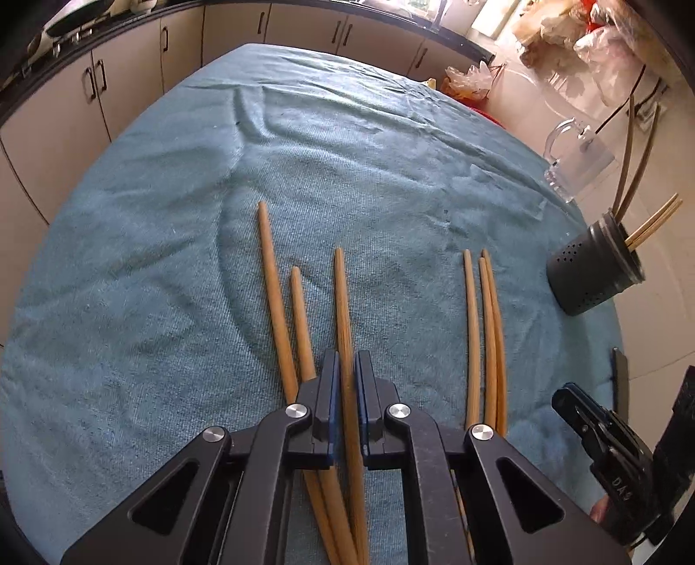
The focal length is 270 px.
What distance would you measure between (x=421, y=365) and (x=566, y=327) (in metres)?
0.19

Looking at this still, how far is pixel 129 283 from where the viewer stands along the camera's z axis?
10.9cm

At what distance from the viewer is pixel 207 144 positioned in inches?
6.44

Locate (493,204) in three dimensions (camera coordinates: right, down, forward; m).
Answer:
(0.153, -0.088, 0.235)

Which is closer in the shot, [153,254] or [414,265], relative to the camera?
[153,254]

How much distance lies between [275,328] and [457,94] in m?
1.24

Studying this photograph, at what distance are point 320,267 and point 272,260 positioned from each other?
27mm

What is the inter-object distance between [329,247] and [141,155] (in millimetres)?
170

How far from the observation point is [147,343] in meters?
0.10

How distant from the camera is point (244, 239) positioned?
0.460 feet

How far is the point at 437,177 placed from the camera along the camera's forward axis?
0.22 m

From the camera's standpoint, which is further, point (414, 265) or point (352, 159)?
point (352, 159)

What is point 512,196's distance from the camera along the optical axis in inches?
10.30

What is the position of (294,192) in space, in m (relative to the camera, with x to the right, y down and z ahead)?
(-0.033, -0.064, 0.166)

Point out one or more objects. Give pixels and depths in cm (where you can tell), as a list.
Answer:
- clear glass mug [577,160]
- dark perforated utensil holder [595,265]
- blue towel [173,217]: 13.2 cm

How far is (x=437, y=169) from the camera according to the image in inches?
9.03

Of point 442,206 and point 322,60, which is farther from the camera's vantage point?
point 322,60

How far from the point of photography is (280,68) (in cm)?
25.5
